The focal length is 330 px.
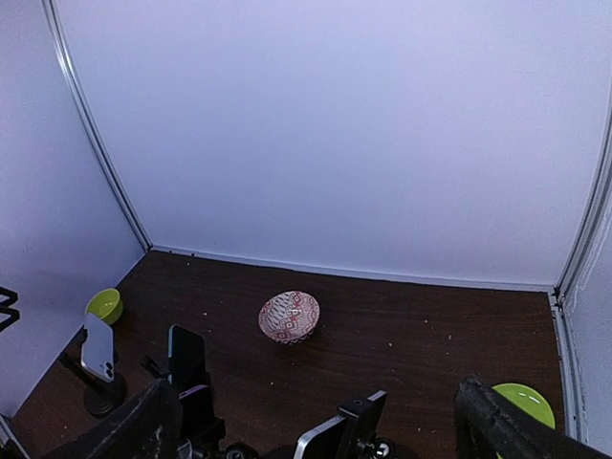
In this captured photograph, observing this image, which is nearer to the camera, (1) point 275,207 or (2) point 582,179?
(2) point 582,179

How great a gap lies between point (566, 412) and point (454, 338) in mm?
259

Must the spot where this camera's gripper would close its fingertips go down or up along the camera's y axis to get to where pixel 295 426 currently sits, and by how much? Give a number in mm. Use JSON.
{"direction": "down", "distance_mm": 268}

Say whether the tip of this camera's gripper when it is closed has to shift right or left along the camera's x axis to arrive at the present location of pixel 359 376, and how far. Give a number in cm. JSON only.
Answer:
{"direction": "right", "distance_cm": 8.2}

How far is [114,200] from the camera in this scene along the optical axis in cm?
88.2

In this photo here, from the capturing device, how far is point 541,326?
497mm

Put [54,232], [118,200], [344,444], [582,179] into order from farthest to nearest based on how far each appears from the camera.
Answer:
1. [118,200]
2. [54,232]
3. [582,179]
4. [344,444]

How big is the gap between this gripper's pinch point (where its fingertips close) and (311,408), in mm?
461

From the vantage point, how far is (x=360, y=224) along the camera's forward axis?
664 mm

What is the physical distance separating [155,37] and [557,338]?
102.0 cm

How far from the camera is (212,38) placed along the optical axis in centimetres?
52.6

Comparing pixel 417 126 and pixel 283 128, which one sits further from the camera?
pixel 283 128

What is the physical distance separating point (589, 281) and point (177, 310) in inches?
35.80

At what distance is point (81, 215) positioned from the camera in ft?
2.540

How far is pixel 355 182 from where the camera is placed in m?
0.614

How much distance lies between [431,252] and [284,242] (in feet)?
1.116

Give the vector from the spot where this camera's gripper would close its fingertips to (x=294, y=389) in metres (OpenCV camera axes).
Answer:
(-0.030, 0.229, 0.425)

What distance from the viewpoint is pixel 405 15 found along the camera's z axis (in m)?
0.406

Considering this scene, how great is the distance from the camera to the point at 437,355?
517mm

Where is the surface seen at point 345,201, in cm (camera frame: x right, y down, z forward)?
(7.0, -5.1, 64.6)

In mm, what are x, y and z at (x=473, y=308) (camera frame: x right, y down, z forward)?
(326, 163, 579)

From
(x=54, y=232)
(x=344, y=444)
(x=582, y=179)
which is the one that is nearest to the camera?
(x=344, y=444)

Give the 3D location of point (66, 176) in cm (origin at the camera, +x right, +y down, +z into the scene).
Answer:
(-67.4, -14.0, 71.3)

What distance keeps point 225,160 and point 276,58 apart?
26.1cm

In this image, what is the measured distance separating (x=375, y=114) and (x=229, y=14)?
324 mm

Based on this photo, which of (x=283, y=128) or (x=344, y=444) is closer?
(x=344, y=444)

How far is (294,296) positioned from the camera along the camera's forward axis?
638mm
